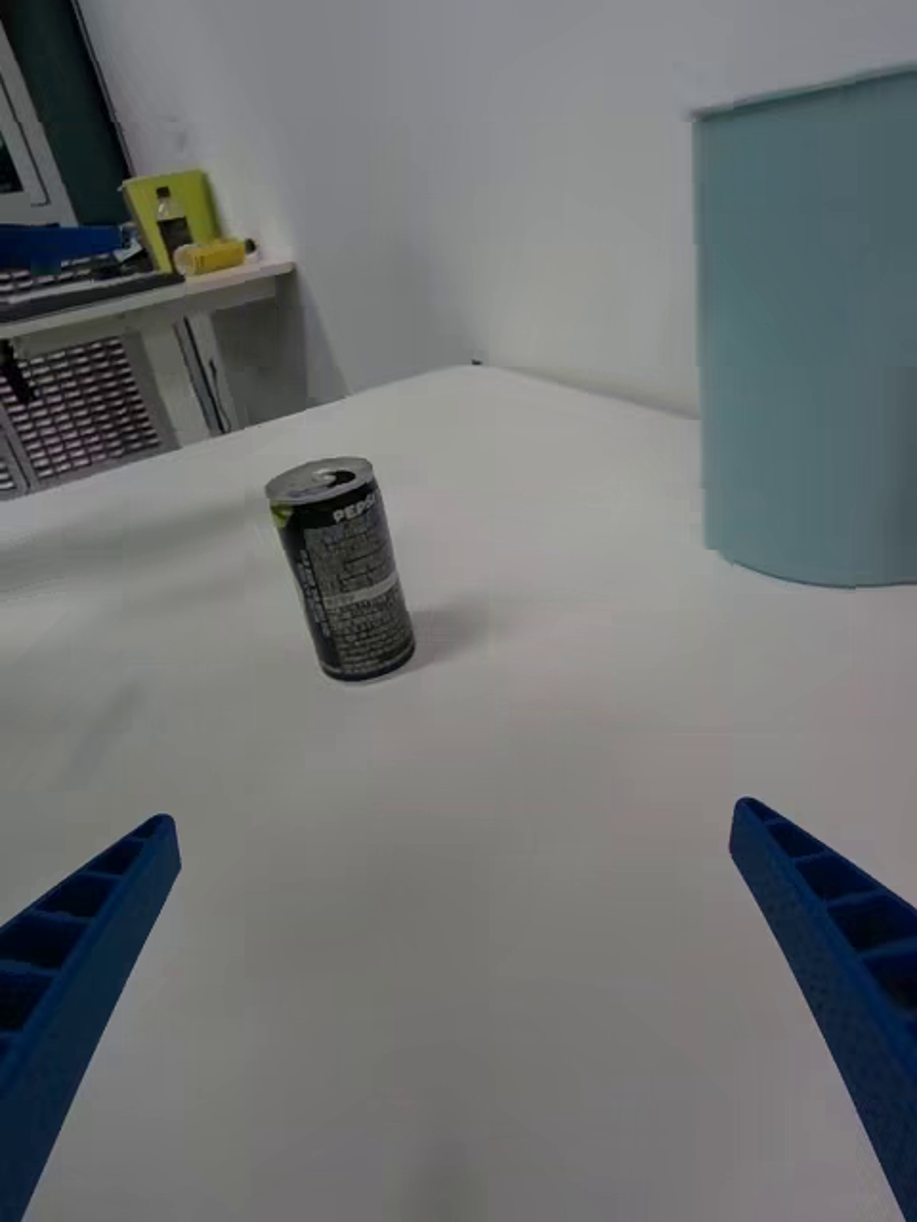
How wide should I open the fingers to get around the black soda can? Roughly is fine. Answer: Around 5 centimetres
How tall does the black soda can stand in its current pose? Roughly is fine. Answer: Around 10 centimetres
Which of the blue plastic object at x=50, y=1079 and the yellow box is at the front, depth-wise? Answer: The blue plastic object
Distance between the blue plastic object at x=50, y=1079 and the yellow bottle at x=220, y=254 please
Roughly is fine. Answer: Around 186 centimetres
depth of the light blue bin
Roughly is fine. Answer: Around 31 centimetres
